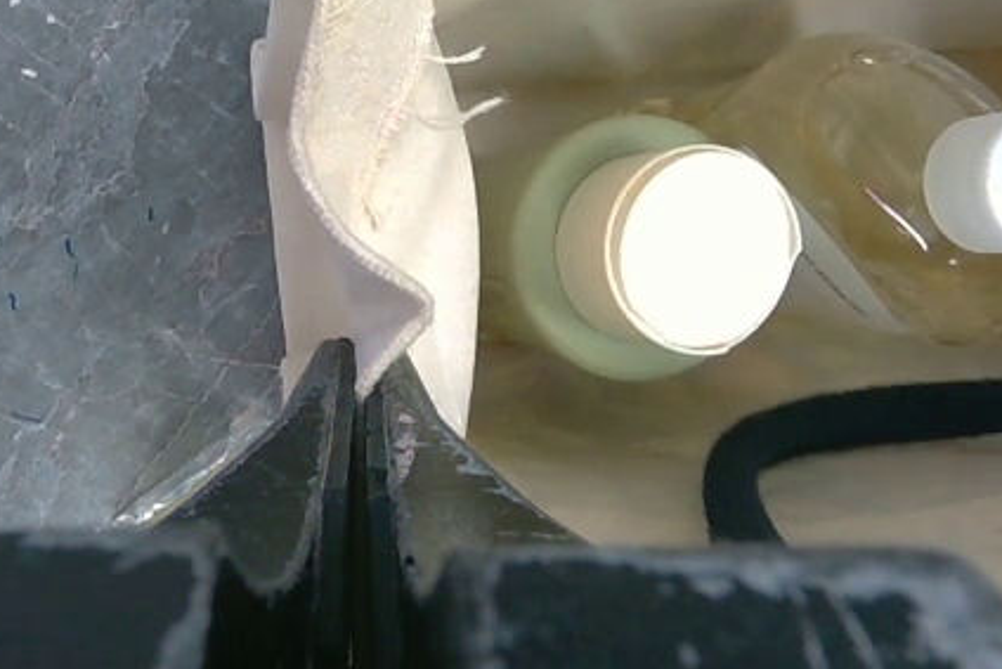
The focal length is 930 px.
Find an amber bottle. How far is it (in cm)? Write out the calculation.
Position in the image: (882, 173)
Edge pixels: (840, 313), (950, 61)
Apparent span = sqrt((950 - 840)**2 + (313 - 61)**2) = 275 px
True span ~ 6.9 cm
Distance from the camera = focal length * true span / apparent span = 930 * 6.9 / 275 = 23.3 cm
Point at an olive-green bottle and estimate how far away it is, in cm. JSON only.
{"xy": [674, 251], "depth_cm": 20.2}
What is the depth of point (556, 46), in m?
0.315
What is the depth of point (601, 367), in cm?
22.8
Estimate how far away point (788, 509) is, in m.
0.222
